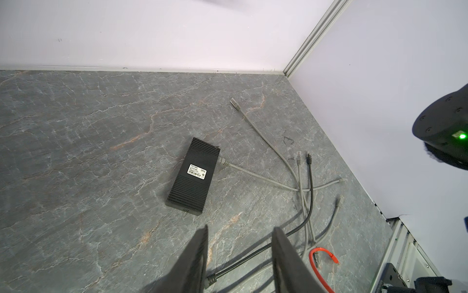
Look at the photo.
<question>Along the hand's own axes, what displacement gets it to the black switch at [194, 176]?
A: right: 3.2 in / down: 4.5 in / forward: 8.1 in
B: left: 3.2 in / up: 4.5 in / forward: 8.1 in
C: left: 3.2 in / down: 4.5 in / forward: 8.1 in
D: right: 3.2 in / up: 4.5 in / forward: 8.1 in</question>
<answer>C: left: 3.2 in / down: 4.5 in / forward: 8.1 in</answer>
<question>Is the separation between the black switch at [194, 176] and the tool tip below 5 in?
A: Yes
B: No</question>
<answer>B: No</answer>
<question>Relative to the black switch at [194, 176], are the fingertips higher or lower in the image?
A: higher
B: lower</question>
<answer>B: lower</answer>
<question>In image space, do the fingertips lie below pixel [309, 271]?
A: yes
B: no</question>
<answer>B: no</answer>
